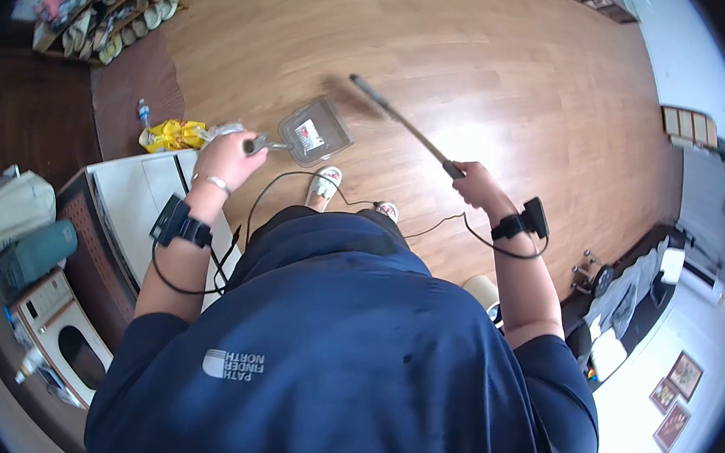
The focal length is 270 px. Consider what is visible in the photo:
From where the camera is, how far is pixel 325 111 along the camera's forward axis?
3.937 ft

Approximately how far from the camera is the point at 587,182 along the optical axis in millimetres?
1654

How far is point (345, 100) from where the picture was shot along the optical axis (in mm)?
1212

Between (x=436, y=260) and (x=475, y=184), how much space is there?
1.239 meters

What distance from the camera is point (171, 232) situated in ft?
0.936

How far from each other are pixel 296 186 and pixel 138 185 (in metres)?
0.785

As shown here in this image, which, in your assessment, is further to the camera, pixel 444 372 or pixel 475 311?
pixel 475 311

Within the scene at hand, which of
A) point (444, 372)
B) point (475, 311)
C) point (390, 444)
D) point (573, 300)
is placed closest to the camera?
point (390, 444)

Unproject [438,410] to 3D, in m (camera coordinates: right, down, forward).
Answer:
(0.057, 0.132, 0.154)

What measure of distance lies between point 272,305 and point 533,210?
424 mm

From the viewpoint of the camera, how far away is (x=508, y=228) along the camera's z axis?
39.8cm

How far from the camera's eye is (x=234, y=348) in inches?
6.24

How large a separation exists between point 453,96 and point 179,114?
1474 millimetres

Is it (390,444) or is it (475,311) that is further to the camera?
(475,311)

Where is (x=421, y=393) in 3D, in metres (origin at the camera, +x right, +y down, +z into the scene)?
(0.044, 0.121, 0.164)

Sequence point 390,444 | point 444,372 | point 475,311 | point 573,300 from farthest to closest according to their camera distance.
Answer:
point 573,300 → point 475,311 → point 444,372 → point 390,444

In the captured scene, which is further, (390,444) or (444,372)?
(444,372)

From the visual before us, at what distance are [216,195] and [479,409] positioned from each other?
0.404 m

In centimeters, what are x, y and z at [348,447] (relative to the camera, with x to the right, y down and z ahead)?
(-0.7, 13.8, 12.5)

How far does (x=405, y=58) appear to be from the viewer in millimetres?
1200

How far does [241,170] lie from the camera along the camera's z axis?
0.381 meters

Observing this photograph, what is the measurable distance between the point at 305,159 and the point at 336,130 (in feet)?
0.667

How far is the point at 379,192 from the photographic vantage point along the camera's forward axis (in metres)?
1.385
